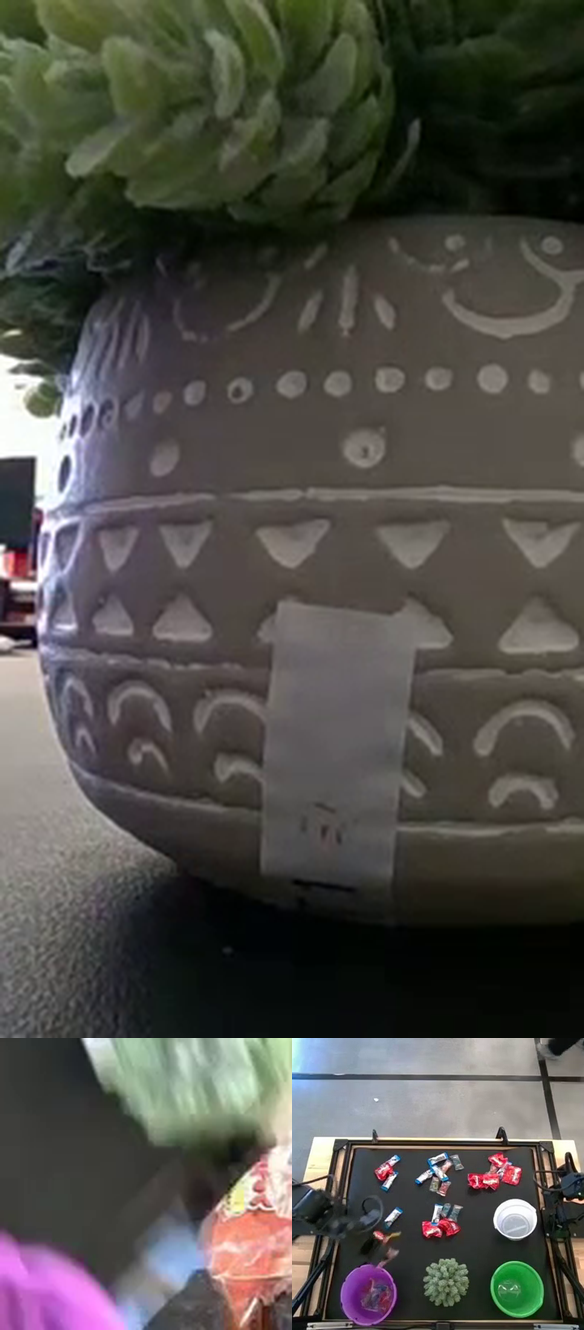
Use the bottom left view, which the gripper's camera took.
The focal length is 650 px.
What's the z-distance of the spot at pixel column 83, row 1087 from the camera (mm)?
Approximately 404 mm

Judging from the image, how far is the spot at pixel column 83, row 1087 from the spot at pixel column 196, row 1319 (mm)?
Approximately 332 mm

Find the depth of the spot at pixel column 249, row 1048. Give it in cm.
Approximately 29.2 cm

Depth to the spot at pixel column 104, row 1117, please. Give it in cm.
Approximately 41.6 cm

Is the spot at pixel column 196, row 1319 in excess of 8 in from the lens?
No

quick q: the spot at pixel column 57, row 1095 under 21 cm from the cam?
No

